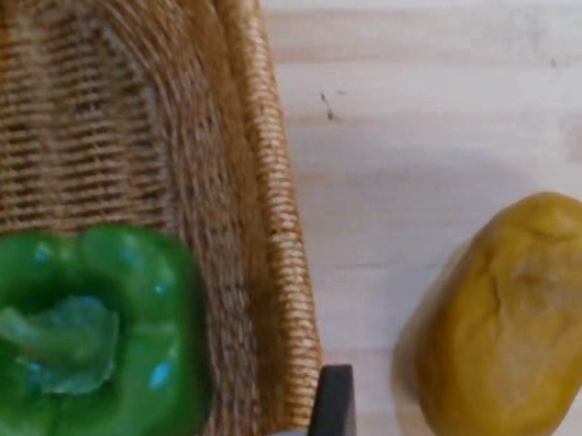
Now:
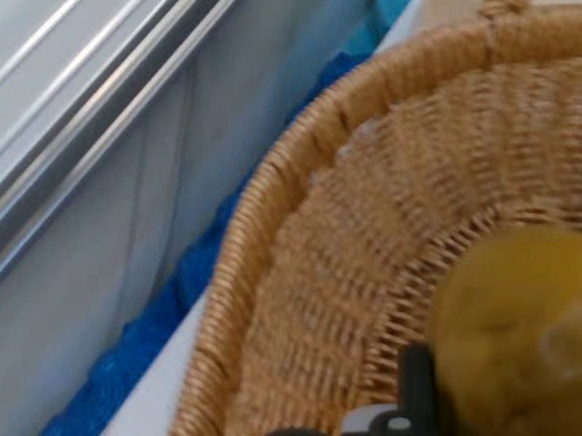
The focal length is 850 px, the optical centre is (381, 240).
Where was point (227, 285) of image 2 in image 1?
out of view
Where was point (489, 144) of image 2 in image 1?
out of view
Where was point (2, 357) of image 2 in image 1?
out of view
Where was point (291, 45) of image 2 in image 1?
out of view
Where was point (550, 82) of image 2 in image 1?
out of view
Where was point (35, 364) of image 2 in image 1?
out of view
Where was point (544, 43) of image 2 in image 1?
out of view
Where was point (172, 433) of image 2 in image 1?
out of view
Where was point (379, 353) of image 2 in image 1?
out of view
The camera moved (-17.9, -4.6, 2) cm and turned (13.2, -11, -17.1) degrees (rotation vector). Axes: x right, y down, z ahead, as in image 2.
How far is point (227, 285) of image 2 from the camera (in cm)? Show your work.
In image 1: out of view, so can't triangulate
Estimated depth ~ 29.4 cm
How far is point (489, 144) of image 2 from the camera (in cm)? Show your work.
In image 1: out of view, so can't triangulate
Estimated depth ~ 36.5 cm
